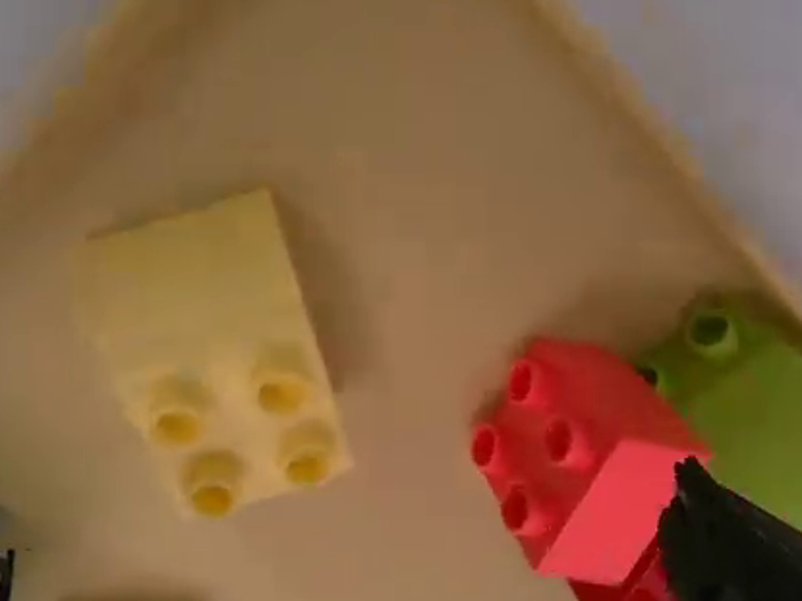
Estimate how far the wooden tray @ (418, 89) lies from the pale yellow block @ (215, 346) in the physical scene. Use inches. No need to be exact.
2 inches
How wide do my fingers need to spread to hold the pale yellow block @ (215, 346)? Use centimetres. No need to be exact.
3 centimetres
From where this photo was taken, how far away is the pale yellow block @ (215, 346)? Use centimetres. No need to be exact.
12 centimetres
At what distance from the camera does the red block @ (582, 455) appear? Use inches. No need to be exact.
5 inches
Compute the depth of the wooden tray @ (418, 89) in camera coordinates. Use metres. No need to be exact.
0.12 metres
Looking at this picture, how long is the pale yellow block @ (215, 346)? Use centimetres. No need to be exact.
5 centimetres
